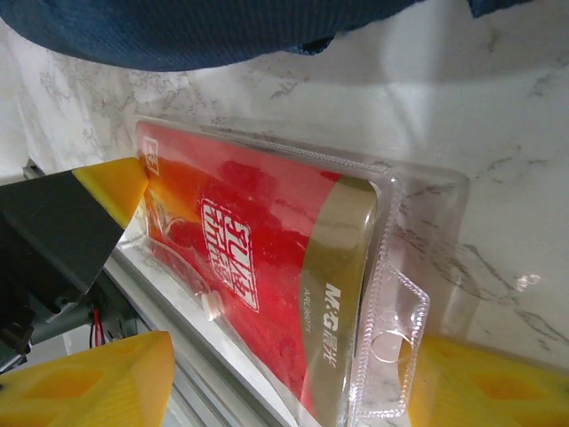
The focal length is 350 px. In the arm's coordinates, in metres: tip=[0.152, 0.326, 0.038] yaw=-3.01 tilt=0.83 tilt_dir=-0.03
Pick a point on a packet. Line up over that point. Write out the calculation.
Packet: pixel (266, 268)
Spot straight below the gripper: (319, 331)
Error right in the image: about -0.024 m
Error up in the image: about 0.011 m
Image right, in the arm's axes = (cos(yaw), sin(yaw)) = (cos(-3.01), sin(-3.01)) = (-0.991, -0.131)
Image up, in the arm's axes = (-sin(yaw), cos(yaw)) = (0.131, -0.991)
Move = error right * image right + error up * image up = -0.024 * (-0.991, -0.131) + 0.011 * (0.131, -0.991) = (0.025, -0.008) m
Target = tip + move = (0.152, 0.326) + (0.025, -0.008) = (0.177, 0.318) m
Length of the move = sqrt(0.025^2 + (-0.008)^2) = 0.026 m
Already lined up (within 0.02 m)? 0.026 >= 0.02, so no
